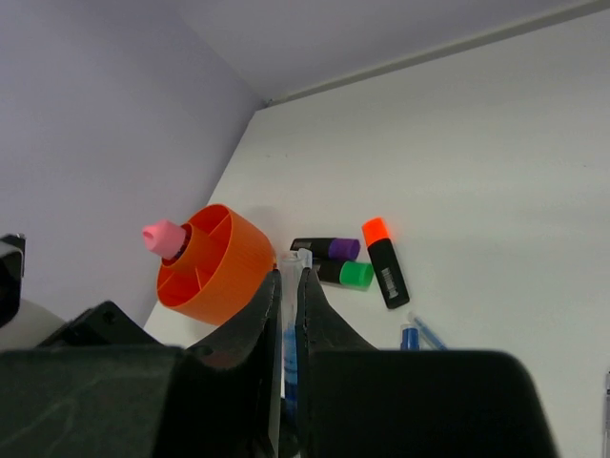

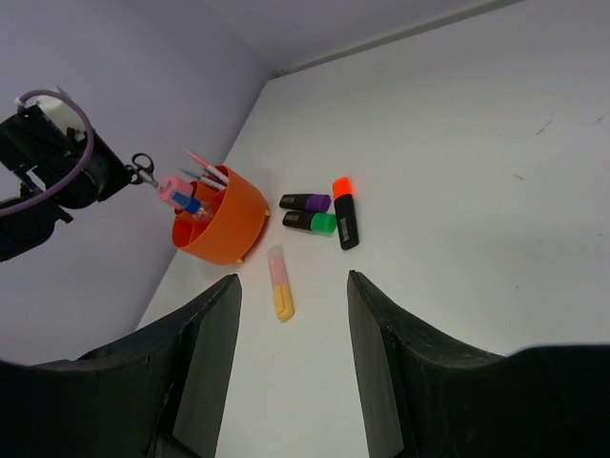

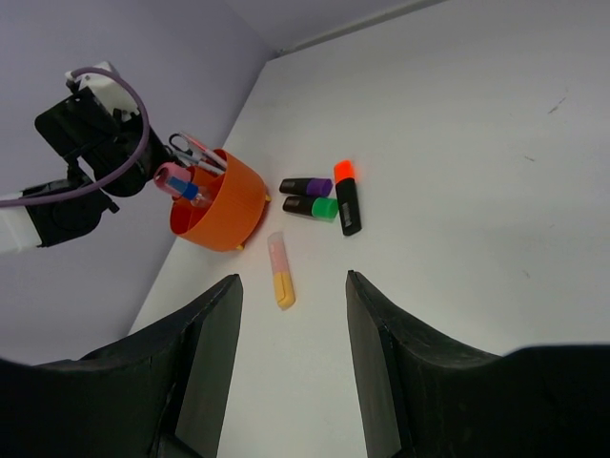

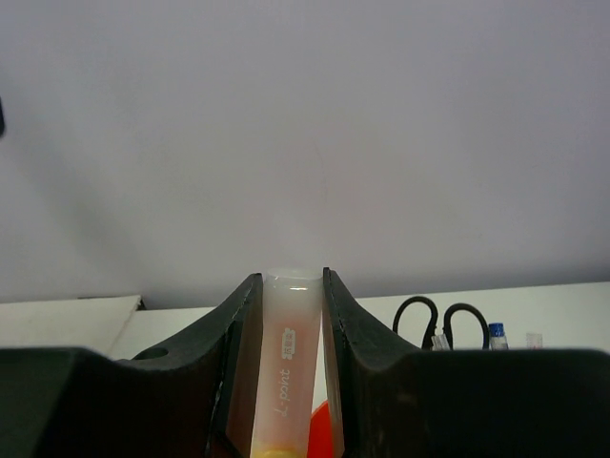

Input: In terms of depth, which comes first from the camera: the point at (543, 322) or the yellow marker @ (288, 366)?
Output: The yellow marker @ (288, 366).
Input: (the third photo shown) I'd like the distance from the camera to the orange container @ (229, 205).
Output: 53.2 centimetres.
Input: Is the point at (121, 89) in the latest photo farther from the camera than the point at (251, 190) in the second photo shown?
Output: Nope.
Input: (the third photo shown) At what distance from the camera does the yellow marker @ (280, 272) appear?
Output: 48.3 centimetres.
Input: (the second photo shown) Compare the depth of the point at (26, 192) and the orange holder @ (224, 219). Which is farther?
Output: The orange holder @ (224, 219).
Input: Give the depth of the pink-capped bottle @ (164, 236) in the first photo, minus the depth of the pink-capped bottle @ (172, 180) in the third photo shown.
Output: -6.7 centimetres.
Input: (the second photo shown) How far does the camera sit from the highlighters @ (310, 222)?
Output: 50.6 centimetres.
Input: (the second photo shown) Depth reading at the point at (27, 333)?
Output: 68.0 centimetres.
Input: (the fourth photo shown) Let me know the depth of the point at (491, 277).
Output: 45.4 centimetres.
